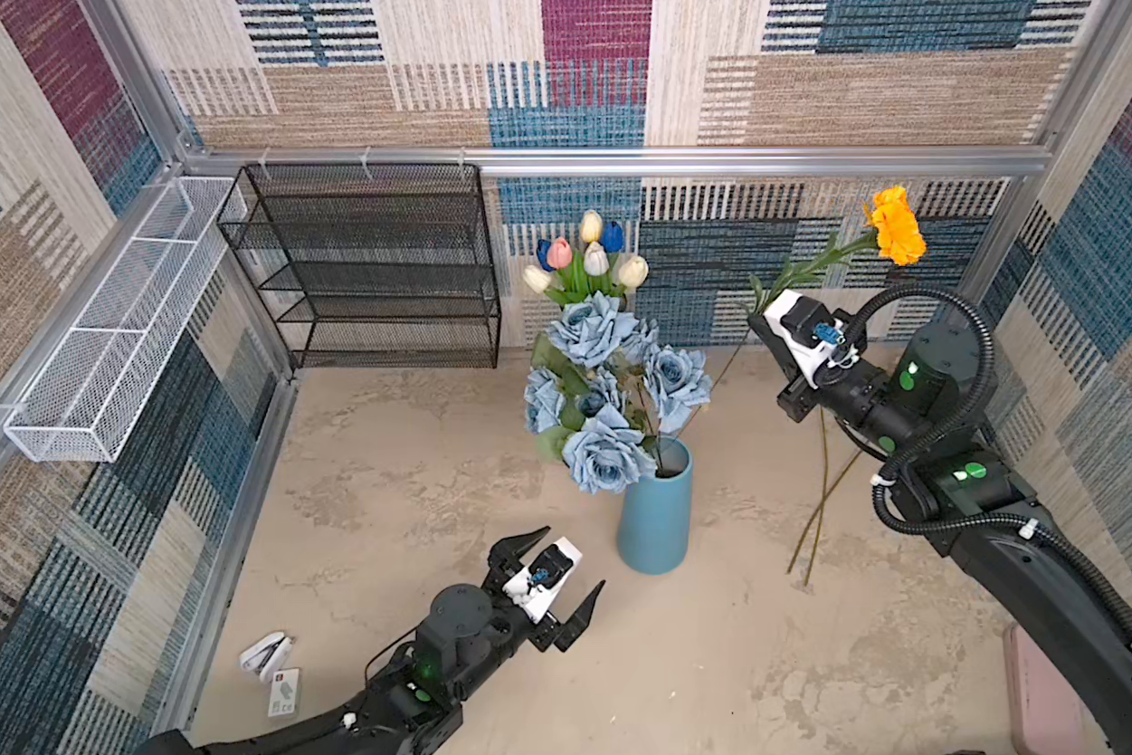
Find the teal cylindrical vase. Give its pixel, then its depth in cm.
(655, 511), 85.5 cm
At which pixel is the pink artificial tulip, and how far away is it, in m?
(559, 255), 0.932 m
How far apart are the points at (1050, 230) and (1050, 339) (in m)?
0.159
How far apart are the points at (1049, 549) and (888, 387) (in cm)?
16.7
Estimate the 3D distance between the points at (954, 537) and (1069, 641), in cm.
9.9
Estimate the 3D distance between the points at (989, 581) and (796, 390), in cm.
21.5
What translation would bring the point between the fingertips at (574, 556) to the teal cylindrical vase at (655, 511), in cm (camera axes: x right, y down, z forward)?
10.0, -4.8, 4.3
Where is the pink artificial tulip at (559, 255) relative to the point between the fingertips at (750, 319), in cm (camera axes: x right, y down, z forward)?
-20.5, -12.0, 23.4
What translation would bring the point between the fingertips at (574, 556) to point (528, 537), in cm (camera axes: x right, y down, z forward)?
-5.1, -2.8, -3.1
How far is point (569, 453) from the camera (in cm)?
67.7
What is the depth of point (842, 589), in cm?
95.4
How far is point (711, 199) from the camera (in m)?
1.061
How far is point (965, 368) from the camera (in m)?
0.521
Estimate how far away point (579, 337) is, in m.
0.700
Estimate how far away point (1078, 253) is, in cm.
94.1
